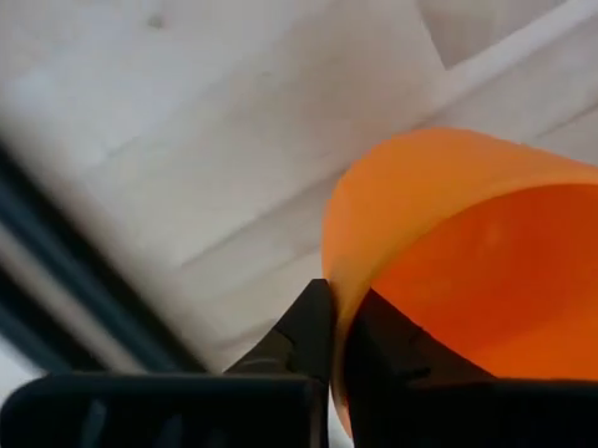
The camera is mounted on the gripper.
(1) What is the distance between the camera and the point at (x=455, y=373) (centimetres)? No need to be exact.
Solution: 6 centimeters
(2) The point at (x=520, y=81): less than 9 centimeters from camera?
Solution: No
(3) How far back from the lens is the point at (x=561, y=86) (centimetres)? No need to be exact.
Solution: 17 centimeters
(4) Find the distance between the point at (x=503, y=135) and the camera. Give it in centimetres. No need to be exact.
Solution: 18 centimeters
